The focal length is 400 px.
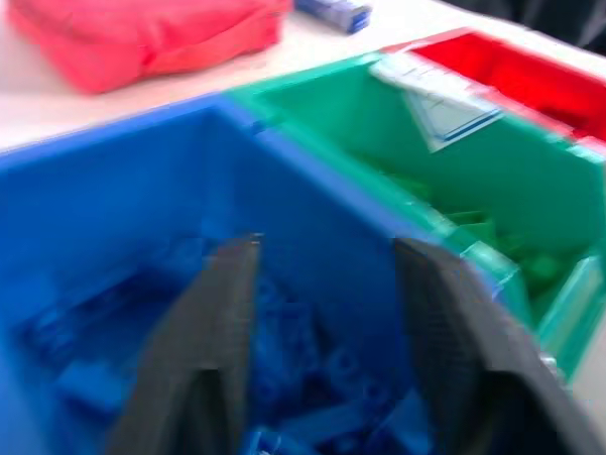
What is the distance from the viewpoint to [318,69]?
210 mm

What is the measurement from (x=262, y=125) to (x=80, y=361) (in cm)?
11.4

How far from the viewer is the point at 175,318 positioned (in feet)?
0.207

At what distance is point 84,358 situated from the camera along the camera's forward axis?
0.149 meters

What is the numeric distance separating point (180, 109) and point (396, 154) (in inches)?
5.62

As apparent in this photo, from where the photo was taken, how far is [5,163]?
120mm

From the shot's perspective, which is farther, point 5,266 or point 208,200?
point 208,200

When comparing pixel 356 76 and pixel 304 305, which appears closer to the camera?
pixel 304 305

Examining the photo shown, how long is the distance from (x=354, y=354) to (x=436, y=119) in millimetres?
144

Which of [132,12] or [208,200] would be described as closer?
[208,200]

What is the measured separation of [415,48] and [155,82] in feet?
0.691

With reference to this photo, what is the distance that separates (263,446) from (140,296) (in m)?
0.085

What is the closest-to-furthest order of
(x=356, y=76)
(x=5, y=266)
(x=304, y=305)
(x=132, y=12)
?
1. (x=5, y=266)
2. (x=304, y=305)
3. (x=356, y=76)
4. (x=132, y=12)

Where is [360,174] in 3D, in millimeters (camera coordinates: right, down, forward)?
(21, -20, 149)

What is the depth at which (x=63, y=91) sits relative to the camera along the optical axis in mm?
303

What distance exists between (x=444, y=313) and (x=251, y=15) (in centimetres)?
35.9

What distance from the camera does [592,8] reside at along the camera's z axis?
0.910 meters

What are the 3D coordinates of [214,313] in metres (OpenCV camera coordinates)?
(-0.014, 0.014, 0.064)

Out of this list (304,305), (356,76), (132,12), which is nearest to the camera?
(304,305)

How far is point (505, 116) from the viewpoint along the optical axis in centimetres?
21.3

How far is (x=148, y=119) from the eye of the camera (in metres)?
0.148

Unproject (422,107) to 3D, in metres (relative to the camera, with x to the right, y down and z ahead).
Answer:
(0.070, -0.070, 0.231)

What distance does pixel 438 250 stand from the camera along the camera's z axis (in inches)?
3.13
